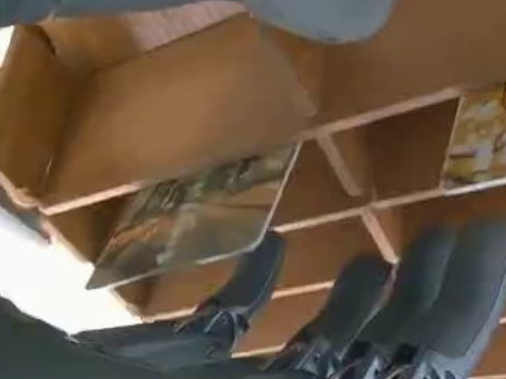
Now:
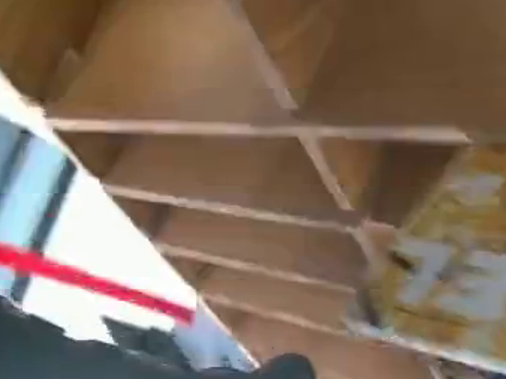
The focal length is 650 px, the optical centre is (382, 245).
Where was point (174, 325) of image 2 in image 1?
out of view
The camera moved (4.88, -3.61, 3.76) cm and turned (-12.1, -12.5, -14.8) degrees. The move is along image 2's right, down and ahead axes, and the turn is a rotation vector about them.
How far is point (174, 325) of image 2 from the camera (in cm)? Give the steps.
Match in image 1: out of view, so can't triangulate
Depth by eye ≈ 161.0 cm
